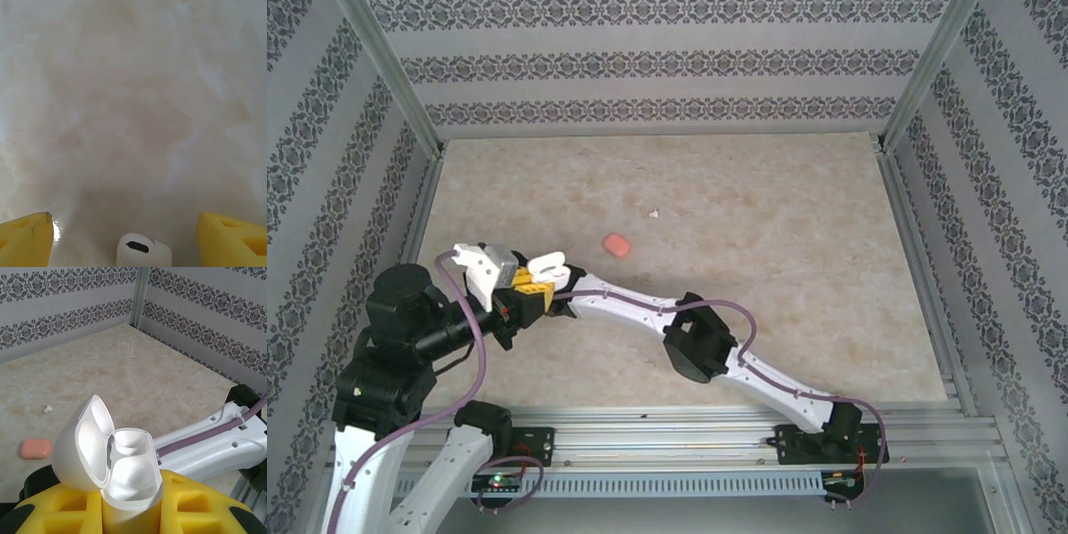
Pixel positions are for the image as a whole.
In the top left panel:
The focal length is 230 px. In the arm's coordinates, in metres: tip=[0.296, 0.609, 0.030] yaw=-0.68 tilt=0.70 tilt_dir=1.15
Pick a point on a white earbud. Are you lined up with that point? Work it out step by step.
White earbud: pixel (142, 256)
Going straight down, the gripper lands at: (129, 220)
Gap right in the image ≈ 0.006 m
Gap up in the image ≈ -0.012 m
Image right, in the arm's axes = (cos(yaw), sin(yaw)) = (cos(-0.68), sin(-0.68)) = (0.778, -0.629)
Image up, in the arm's axes = (-sin(yaw), cos(yaw)) = (0.629, 0.778)
Move = gap right × image right + gap up × image up = 0.006 × (0.778, -0.629) + (-0.012) × (0.629, 0.778) = (-0.003, -0.013) m
New position = tip + move = (0.296, 0.609) + (-0.003, -0.013) = (0.293, 0.596) m
Length of the move = √((-0.003)² + (-0.013)²) = 0.013 m
Lined up (within 0.02 m)? 0.013 < 0.02, so yes
